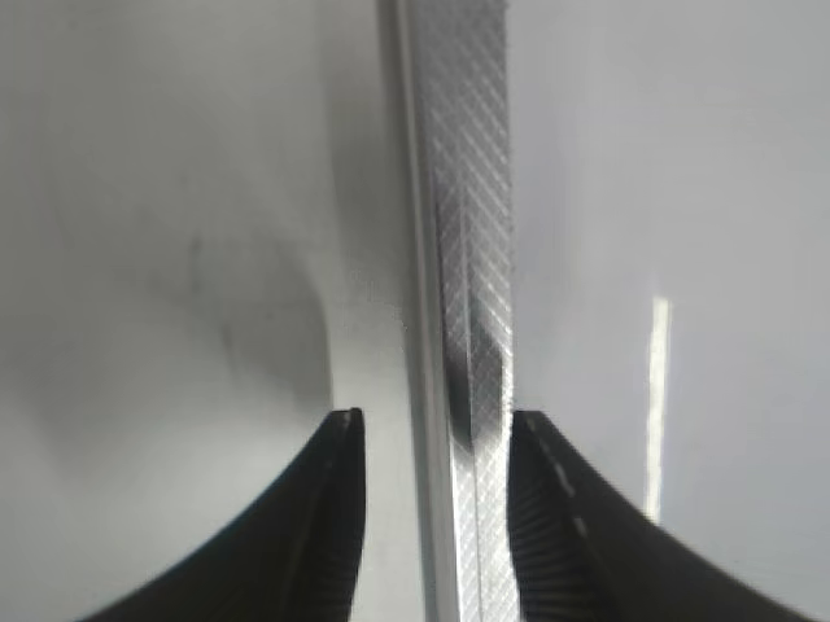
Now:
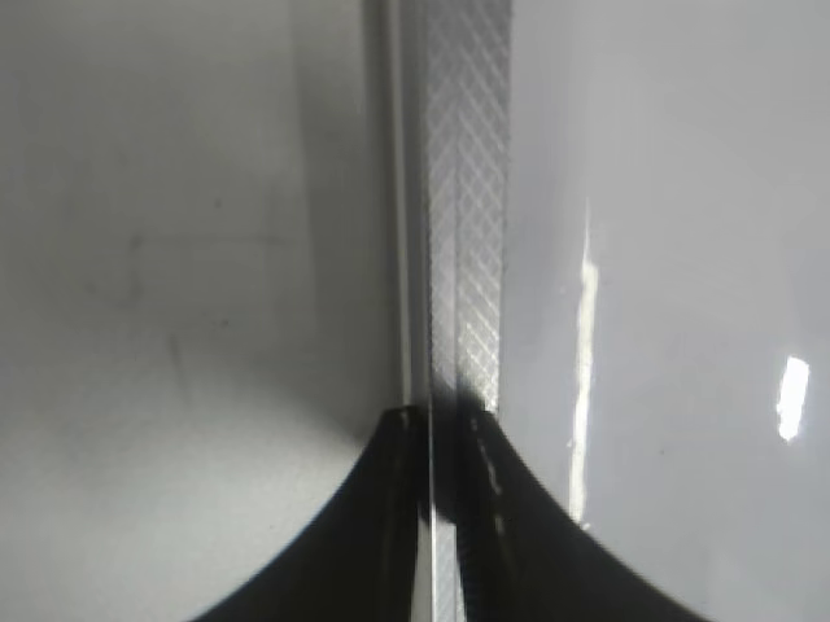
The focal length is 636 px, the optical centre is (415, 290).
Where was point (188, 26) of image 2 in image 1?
[242, 66]
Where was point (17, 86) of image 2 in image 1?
[104, 117]
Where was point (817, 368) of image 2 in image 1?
out of view
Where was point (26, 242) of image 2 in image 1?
[107, 247]
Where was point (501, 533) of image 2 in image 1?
on the gripper
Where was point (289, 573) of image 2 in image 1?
on the gripper
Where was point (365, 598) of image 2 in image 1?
on the gripper
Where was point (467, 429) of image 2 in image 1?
on the gripper
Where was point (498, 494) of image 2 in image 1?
on the gripper
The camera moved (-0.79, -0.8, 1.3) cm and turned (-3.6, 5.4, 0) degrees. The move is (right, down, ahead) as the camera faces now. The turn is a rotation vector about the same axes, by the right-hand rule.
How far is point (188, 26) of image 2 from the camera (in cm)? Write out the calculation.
Match in image 1: (242, 66)
Lens distortion: small
Corrected for the turn = (242, 66) rotated by (3.6, -5.4, 0) degrees = (170, 12)
Parallax in x = 170 − 188 = -18 px
Pixels from centre = 170 − 415 = -245 px
Depth = (focal length × move right − pixels from centre × move ahead) ÷ parallax = (636 × (-0.79) − (-245) × 1.3) ÷ (-18) = (-502.44 − (-318.5)) ÷ (-18) = -183.94 ÷ (-18) = 10.2 cm
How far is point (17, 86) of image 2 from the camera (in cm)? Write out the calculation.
Match in image 1: (104, 117)
Lens distortion: small
Corrected for the turn = (104, 117) rotated by (3.6, -5.4, 0) degrees = (19, 63)
Parallax in y = 63 − 86 = -23 px
Pixels from centre = 63 − 290 = -227 px
Depth = (focal length × move down − pixels from centre × move ahead) ÷ parallax = (636 × (-0.8) − (-227) × 1.3) ÷ (-23) = (-508.8 − (-295.1)) ÷ (-23) = -213.7 ÷ (-23) = 9.3 cm
